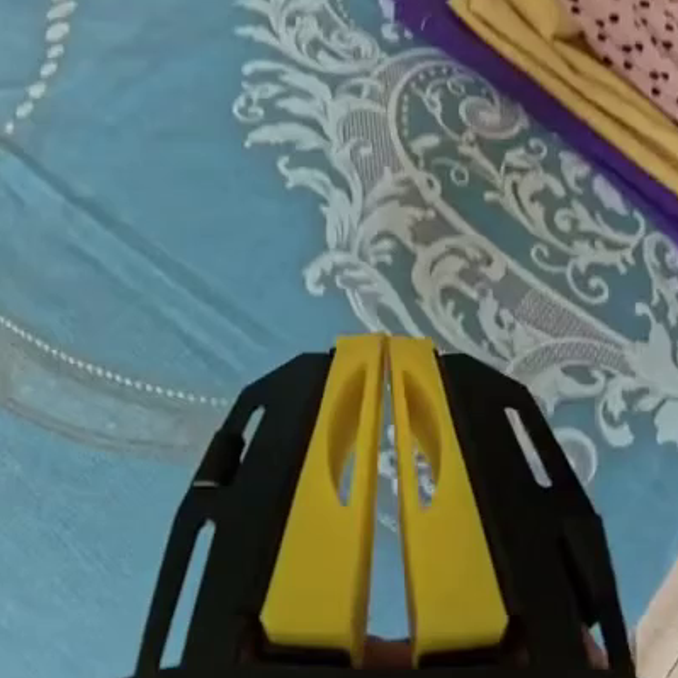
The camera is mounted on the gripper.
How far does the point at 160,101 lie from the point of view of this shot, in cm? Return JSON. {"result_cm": 26.3}
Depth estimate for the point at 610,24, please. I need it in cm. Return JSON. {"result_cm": 26.0}
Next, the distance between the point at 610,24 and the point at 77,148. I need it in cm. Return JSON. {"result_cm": 36.1}
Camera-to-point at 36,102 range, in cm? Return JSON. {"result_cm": 25.5}
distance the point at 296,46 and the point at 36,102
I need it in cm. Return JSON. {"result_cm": 17.3}
